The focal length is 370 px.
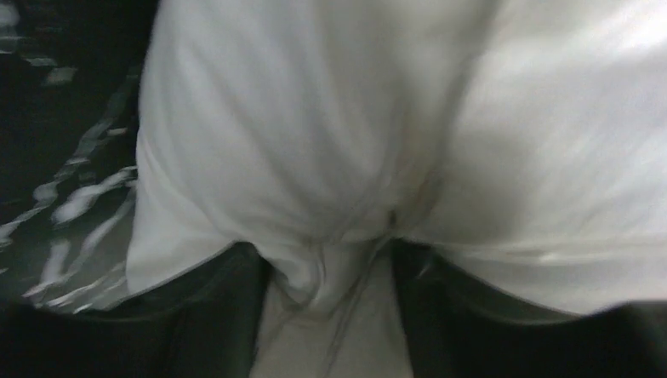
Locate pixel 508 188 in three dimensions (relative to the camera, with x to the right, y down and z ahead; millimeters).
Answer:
(53, 0, 111)

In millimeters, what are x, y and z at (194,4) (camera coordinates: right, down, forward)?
(-41, -54, 107)

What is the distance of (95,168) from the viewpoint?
16.3 cm

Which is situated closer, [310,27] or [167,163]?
[310,27]

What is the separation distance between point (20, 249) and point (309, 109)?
0.142 m

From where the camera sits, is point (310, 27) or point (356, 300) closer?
point (310, 27)

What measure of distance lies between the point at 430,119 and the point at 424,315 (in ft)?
0.180

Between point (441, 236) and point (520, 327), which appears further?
point (441, 236)

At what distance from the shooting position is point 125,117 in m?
0.161

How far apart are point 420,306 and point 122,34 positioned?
14.2cm

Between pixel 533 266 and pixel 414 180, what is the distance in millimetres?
49

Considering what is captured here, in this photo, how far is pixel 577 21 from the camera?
10.0cm

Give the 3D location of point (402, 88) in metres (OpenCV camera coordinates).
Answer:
(0.020, -0.029, 0.105)

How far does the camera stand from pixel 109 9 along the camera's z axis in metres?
0.128

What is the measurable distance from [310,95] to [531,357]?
3.24 inches

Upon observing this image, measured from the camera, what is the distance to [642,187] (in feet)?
0.365

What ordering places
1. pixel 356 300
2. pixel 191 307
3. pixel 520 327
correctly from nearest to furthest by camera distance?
1. pixel 520 327
2. pixel 191 307
3. pixel 356 300

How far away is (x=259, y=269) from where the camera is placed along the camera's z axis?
12.9 centimetres

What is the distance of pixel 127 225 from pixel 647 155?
232 mm

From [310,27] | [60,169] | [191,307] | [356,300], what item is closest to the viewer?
[191,307]

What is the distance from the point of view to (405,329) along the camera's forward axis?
119 mm

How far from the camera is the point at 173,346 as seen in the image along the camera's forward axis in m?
0.061

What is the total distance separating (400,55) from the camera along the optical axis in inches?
4.03
